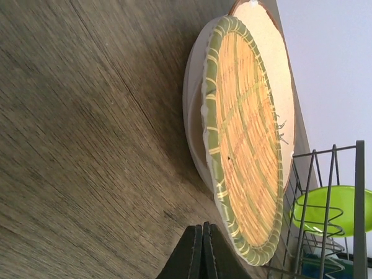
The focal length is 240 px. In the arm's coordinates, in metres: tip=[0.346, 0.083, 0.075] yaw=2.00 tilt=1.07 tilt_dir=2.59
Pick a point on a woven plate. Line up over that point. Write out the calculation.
Woven plate: at (248, 155)
Where the gripper would land: (102, 220)
Gap right in the picture ≈ 0.114 m
Gap up in the picture ≈ 0.039 m
Picture right, in the arm's axes = (cos(yaw), sin(yaw)) = (cos(2.00), sin(2.00)) = (-0.416, 0.909)
Picture up, in the arm's axes = (-sin(yaw), cos(yaw)) = (-0.909, -0.416)
Move = gap right × picture right + gap up × picture up = 0.114 × (-0.416, 0.909) + 0.039 × (-0.909, -0.416) = (-0.083, 0.087) m
New position = tip + move = (0.346, 0.083) + (-0.083, 0.087) = (0.263, 0.170) m
Length of the move = √((-0.083)² + 0.087²) = 0.120 m
Lined up before moving (within 0.02 m)? 0.120 ≥ 0.02, so no
